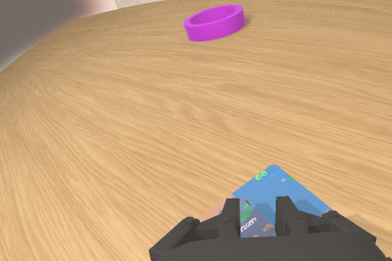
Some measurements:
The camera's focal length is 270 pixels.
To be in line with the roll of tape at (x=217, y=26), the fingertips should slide 3.6 centimeters left.
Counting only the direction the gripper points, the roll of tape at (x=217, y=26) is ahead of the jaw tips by 25.6 centimeters.
